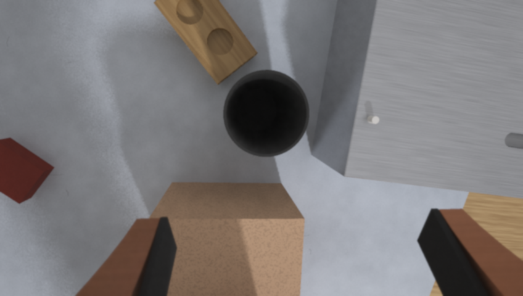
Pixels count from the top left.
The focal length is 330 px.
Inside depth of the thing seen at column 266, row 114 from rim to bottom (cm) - 6.5 cm
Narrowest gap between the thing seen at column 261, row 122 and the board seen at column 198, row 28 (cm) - 1.3 cm
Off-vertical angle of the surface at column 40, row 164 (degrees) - 1°
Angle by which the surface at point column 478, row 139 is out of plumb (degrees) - 90°
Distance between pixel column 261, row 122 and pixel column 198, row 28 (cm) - 7.9 cm
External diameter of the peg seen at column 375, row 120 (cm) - 0.4 cm
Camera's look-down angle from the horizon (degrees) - 79°
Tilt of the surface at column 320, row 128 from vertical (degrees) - 0°
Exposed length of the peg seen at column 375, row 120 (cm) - 0.6 cm
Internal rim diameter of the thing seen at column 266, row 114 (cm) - 4.4 cm
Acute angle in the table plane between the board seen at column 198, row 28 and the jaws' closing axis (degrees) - 54°
